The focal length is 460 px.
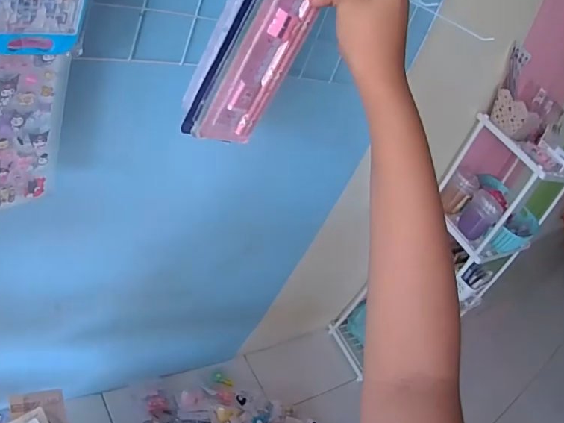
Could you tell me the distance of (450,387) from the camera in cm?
31.4

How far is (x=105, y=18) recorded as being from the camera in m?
0.383

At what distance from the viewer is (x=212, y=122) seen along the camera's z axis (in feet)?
1.406

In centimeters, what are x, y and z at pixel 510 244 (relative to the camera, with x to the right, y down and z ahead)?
(58.5, 7.1, 105.1)

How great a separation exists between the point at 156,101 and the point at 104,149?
0.082 metres

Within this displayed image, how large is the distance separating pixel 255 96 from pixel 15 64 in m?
0.223

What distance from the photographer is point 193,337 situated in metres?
0.932

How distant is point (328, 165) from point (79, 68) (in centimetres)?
47.5

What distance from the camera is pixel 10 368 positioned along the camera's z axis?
668 millimetres

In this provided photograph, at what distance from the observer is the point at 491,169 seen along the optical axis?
143.4cm

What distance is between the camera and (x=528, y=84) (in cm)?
102.0

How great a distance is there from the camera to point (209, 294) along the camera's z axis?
33.42 inches

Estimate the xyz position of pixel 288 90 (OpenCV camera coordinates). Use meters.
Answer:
(0.014, -0.158, 0.594)

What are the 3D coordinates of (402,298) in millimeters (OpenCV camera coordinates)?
(93, 62, 335)

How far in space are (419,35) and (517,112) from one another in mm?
369

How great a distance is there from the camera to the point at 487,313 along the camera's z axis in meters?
1.874
